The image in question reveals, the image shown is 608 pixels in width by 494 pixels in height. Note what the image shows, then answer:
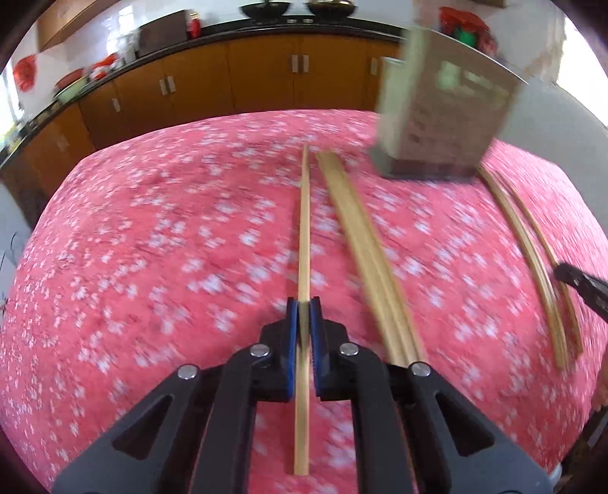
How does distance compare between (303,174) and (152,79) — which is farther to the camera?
(152,79)

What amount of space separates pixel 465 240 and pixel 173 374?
20.6cm

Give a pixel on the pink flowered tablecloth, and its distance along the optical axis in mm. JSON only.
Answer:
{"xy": [152, 247], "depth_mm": 150}

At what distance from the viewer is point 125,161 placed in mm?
228

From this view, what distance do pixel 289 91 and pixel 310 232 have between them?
4.181 feet

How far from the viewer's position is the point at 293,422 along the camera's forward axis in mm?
91

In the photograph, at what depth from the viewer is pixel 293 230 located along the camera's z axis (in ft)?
0.526

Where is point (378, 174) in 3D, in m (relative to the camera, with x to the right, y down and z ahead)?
(0.070, -0.069, 0.201)

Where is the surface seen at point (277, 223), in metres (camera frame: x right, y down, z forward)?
(-0.017, -0.018, 0.164)

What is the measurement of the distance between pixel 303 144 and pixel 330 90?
3.896 ft

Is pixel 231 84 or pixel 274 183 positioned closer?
pixel 274 183

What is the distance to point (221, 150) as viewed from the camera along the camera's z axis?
0.223m

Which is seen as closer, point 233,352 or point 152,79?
point 233,352

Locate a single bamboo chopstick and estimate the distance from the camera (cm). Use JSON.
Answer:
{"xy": [305, 228], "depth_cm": 15.6}

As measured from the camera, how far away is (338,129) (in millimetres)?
251

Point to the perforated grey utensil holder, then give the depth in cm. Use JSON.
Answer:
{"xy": [437, 114], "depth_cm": 14.4}

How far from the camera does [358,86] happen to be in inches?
42.48

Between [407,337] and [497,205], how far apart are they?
19.8 cm

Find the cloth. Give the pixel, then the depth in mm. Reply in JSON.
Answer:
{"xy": [469, 260], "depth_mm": 146}

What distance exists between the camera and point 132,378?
0.310 feet

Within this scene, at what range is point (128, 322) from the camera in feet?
0.377
